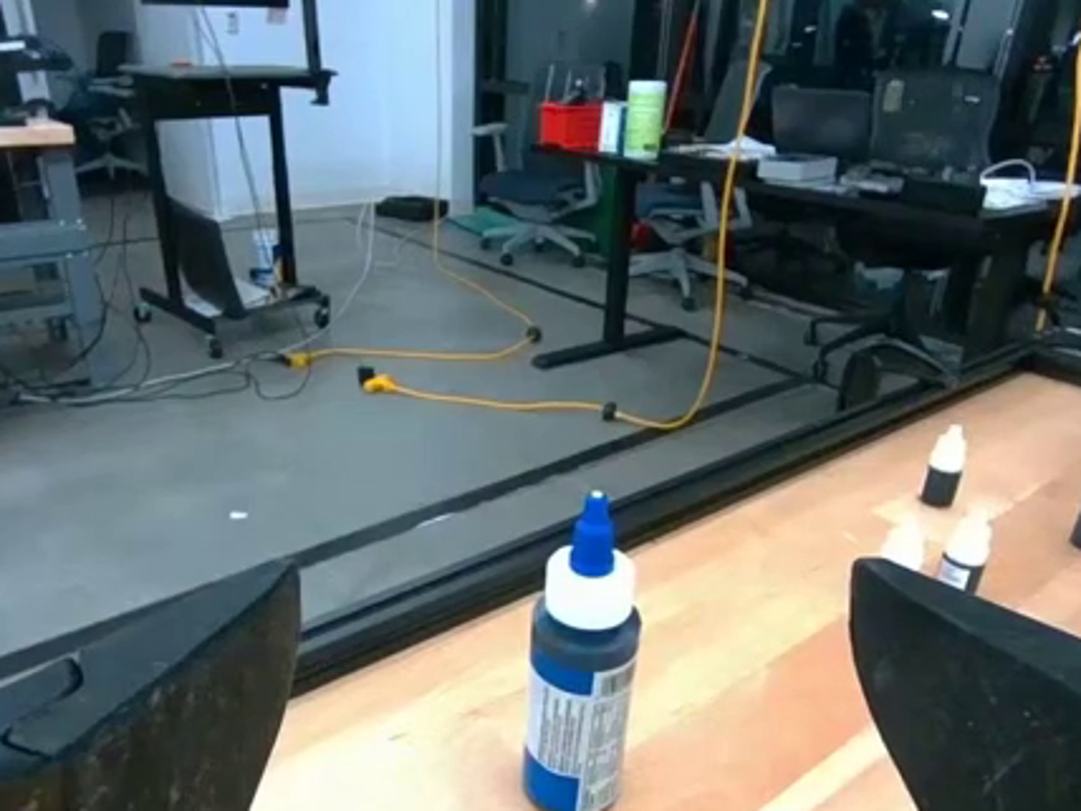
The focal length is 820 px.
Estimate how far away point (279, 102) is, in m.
2.75
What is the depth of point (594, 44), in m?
4.53
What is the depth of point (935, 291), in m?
3.42
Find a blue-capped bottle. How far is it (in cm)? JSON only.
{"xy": [584, 622], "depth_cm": 24.4}
